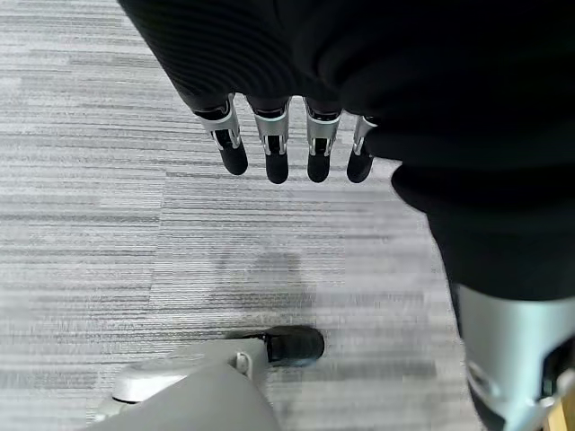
In camera coordinates, point (28, 94) has a depth of twenty-four inches.
In this photo, of point (6, 84) and point (142, 382), the more distant one is point (6, 84).
The estimated depth of point (78, 158) from the camera is twenty-three inches.
From where the picture was taken, point (128, 221) is about twenty-two inches away.
